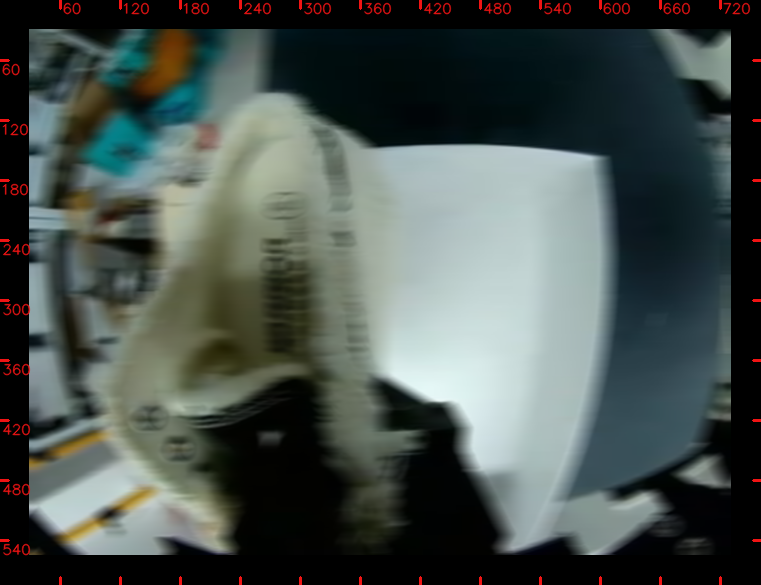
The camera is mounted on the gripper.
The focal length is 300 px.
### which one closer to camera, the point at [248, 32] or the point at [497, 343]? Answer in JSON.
{"answer": "point at [497, 343]"}

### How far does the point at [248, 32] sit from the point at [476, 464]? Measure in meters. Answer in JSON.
{"answer_m": 2.017}

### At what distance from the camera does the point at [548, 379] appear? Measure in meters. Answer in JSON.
{"answer_m": 0.246}

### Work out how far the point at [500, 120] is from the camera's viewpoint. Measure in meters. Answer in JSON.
{"answer_m": 0.271}

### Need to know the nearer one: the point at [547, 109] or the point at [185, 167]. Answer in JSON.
{"answer": "point at [547, 109]"}

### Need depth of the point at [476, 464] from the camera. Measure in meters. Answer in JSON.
{"answer_m": 0.310}

